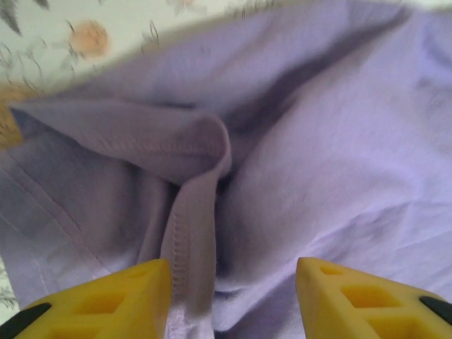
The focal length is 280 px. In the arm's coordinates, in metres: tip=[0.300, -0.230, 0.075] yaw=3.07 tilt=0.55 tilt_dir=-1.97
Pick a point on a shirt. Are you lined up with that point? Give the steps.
Shirt: at (194, 234)
Where the gripper would land: (218, 249)
Error right in the image: about -0.012 m
Error up in the image: about 0.010 m
Image right, in the arm's axes = (cos(yaw), sin(yaw)) = (cos(3.07), sin(3.07)) = (-0.997, 0.072)
Image up, in the arm's axes = (-sin(yaw), cos(yaw)) = (-0.072, -0.997)
Move = error right * image right + error up * image up = -0.012 * (-0.997, 0.072) + 0.010 * (-0.072, -0.997) = (0.011, -0.011) m
New position = tip + move = (0.300, -0.230) + (0.011, -0.011) = (0.311, -0.241) m
Distance to move = sqrt(0.011^2 + (-0.011)^2) = 0.016 m
Lined up (within 0.02 m)? 0.016 < 0.02, so yes
